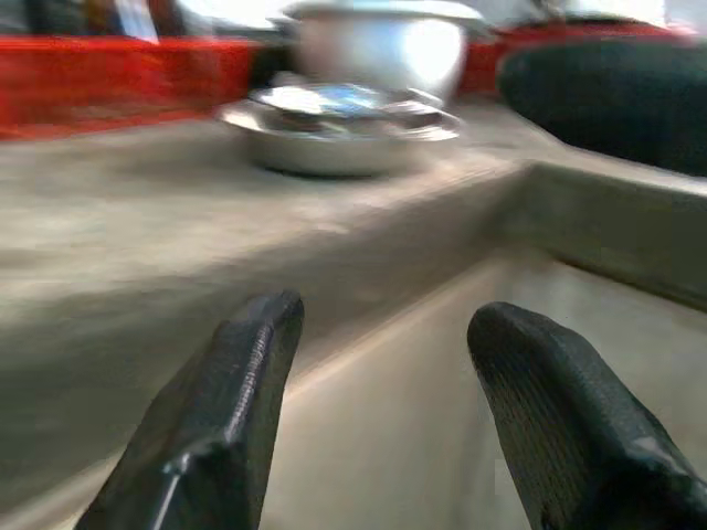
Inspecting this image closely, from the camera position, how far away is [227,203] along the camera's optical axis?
283 millimetres

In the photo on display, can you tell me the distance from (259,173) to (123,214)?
0.364ft

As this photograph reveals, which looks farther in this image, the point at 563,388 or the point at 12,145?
the point at 12,145

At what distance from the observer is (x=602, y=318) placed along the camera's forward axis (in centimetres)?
41.7

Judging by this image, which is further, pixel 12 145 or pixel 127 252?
pixel 12 145

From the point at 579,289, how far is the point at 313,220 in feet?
0.92

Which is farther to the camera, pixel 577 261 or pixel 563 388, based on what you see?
pixel 577 261

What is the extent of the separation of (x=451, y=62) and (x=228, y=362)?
607mm

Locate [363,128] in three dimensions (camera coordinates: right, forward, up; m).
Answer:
(0.005, 0.333, 0.101)

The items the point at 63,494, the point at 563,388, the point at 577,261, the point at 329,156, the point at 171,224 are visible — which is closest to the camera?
the point at 563,388

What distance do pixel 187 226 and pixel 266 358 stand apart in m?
0.20

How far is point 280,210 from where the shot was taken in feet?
0.91

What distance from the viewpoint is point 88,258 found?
208mm

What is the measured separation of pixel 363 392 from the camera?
36.0 cm

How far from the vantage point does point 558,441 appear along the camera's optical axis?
65mm

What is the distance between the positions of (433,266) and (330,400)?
134 millimetres

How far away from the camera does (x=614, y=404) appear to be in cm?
6.1

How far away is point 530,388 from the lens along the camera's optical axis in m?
0.07

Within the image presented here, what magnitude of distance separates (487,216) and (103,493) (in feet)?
1.28

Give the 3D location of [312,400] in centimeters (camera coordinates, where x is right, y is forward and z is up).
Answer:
(-3.1, 30.9, -9.4)

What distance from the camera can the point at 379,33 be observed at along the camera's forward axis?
49.6cm

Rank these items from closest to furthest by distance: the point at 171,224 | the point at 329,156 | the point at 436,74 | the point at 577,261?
1. the point at 171,224
2. the point at 329,156
3. the point at 577,261
4. the point at 436,74

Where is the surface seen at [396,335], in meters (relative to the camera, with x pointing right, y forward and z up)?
(0.031, 0.364, -0.058)
